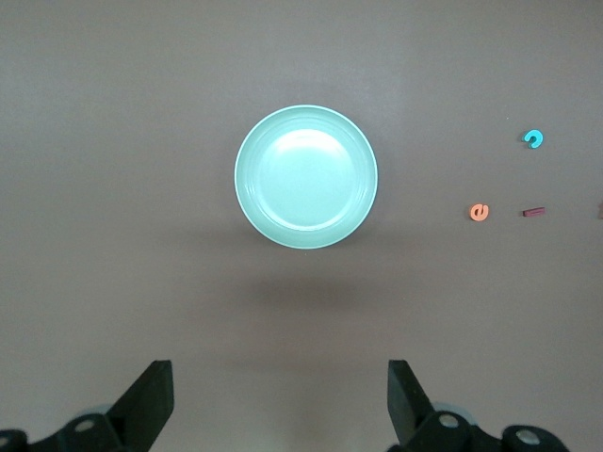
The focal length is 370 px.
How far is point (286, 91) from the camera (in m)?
0.505
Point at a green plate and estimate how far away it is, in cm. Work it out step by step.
Position in the image: (306, 165)
Endpoints: (306, 105), (306, 248)
Size in pixels = 248 - 105 = 143 px
Real size ~ 19.5 cm
Depth = focal length * real size / size in pixels = 370 * 19.5 / 143 = 50.5 cm
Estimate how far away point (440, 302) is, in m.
0.559
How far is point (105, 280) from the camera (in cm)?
56.8
